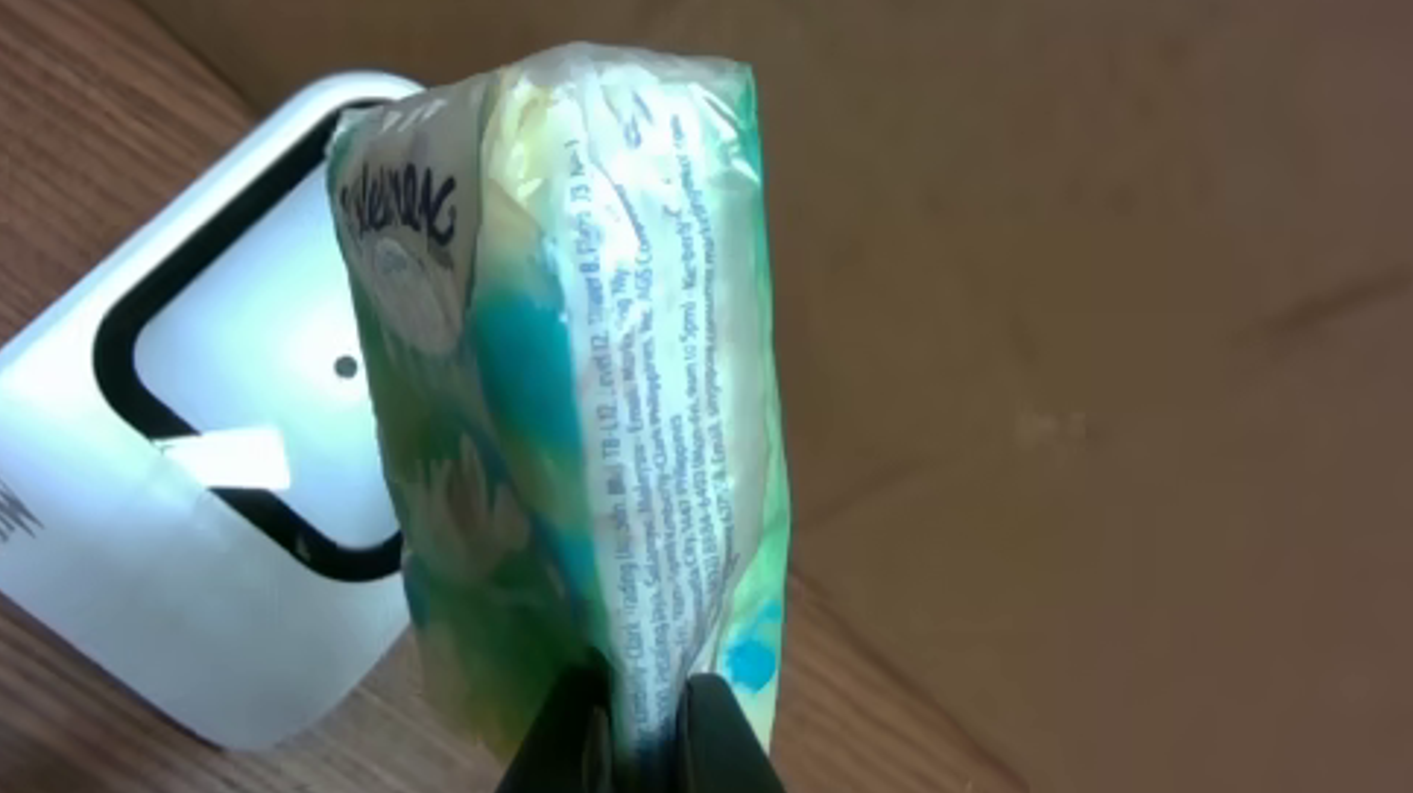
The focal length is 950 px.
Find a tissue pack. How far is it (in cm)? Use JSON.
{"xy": [580, 352], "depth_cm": 7.9}
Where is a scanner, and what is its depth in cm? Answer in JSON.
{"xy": [109, 580], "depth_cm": 17.7}
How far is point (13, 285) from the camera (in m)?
0.227
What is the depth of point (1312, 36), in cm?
16.6
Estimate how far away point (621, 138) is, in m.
0.079
